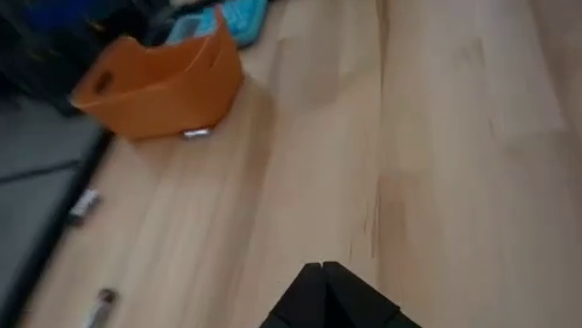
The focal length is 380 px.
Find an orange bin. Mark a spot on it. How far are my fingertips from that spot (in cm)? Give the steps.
Where the fingertips would meet: pixel (317, 282), depth ≈ 11.0 cm
Orange bin: pixel (156, 91), depth ≈ 41.6 cm
Ahead = object depth − fingertip depth = 41.6 − 11.0 = 30.6 cm
Right of the fingertips ≈ -14.7 cm
Down from the fingertips ≈ -15.4 cm
Total distance = √(ahead² + right² + down²) = √(30.6² + (-14.7)² + (-15.4)²) = 37.3 cm
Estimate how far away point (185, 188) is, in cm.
41.8
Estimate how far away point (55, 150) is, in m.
2.601
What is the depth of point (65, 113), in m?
2.806
